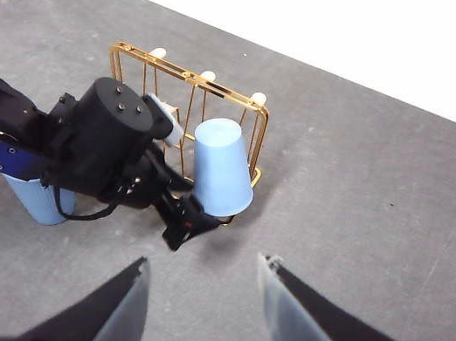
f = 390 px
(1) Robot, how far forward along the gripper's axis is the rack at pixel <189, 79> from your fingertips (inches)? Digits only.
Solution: 14
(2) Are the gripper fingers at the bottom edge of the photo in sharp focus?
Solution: No, they look blurry.
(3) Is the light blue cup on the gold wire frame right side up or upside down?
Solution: It is upside down, with its closed base facing up.
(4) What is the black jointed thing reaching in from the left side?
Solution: A robot arm with a gripper
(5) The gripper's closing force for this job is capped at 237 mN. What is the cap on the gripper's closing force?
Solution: 237 mN
